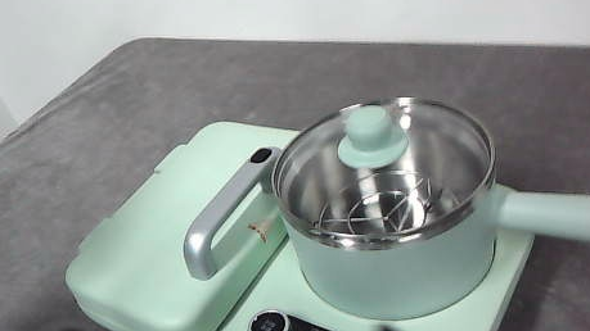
Prompt: In a per-half count of items, which half's total, left or right, does the lid @ (x=391, y=171) add to?
(A) right
(B) left
Response: (A)

Prompt: Which direction of camera yaw, left or right, would bring the lid @ (x=391, y=171) closer to the middle of the image?
(A) left
(B) right
Response: (B)

Prompt: Should the robot plan a narrower path for the mint-green knob @ (x=374, y=141) than for the lid @ (x=391, y=171)?
(A) yes
(B) no
Response: (A)

Prompt: If a camera's view just spans the lid @ (x=391, y=171), would the mint-green knob @ (x=374, y=141) at that same distance fit inside it too?
(A) yes
(B) no
Response: (A)

